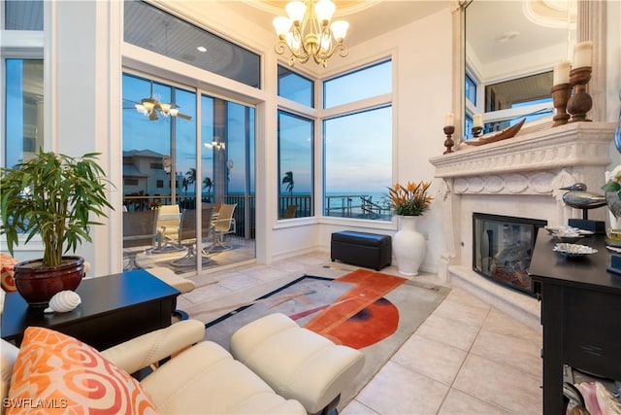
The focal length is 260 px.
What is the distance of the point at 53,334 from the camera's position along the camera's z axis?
64cm

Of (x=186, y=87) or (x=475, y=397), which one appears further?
(x=186, y=87)

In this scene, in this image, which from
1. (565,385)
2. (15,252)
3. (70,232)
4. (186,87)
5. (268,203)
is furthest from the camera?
(268,203)

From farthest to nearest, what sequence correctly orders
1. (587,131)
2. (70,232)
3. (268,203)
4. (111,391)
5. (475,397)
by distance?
(268,203) → (587,131) → (475,397) → (70,232) → (111,391)

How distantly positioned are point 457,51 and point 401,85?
82 centimetres

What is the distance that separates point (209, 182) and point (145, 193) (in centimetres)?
79

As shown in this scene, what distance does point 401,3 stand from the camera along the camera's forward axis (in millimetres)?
3422

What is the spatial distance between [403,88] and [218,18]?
2.75 metres

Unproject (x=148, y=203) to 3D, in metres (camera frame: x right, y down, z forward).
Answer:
(-1.97, -0.05, 3.16)

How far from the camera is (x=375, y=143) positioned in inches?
173

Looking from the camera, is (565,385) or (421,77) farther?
(421,77)

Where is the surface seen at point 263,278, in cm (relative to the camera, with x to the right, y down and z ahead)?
(-63, 94, 345)

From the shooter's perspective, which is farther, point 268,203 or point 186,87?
point 268,203

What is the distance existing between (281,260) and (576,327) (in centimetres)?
375

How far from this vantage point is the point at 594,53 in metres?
1.90

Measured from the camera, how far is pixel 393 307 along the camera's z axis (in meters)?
2.55

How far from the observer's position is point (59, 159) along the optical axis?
1192mm

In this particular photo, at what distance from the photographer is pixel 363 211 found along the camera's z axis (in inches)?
181

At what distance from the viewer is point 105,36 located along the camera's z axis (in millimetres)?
2520

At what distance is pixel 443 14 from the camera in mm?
3510

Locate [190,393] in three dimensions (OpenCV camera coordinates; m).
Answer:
(-0.42, 0.65, 0.91)

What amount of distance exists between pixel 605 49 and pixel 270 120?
11.6 ft

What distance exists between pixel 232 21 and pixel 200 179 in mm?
2211
